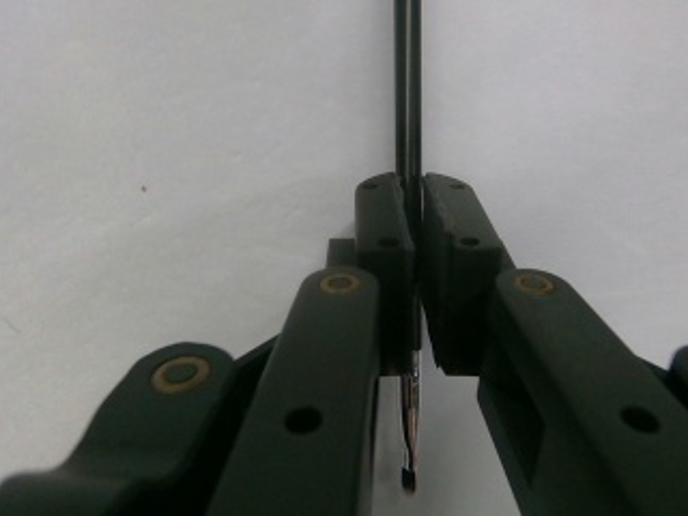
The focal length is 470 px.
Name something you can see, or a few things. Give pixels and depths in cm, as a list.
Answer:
- stick (407, 84): 10.8 cm

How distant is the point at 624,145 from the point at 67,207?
5.42 inches

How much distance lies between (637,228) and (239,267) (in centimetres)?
10.2

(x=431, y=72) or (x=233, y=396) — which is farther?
(x=431, y=72)

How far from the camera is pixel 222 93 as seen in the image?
0.113 metres

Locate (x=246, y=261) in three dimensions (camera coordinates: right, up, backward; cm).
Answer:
(-2.3, -0.1, -11.5)

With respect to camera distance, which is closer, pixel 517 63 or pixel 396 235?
pixel 396 235

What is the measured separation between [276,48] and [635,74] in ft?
0.298

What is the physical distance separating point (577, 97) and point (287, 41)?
73 mm

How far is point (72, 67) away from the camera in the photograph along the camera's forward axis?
0.368ft

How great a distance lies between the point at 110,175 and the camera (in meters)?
0.114

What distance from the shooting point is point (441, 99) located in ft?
0.371

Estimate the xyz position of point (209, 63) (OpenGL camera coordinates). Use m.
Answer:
(-0.031, 0.046, -0.112)

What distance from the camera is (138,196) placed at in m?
0.114

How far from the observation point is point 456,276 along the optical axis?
0.082 meters

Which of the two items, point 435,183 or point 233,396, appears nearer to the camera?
point 233,396

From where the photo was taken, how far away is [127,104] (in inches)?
4.44

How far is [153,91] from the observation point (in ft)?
0.370
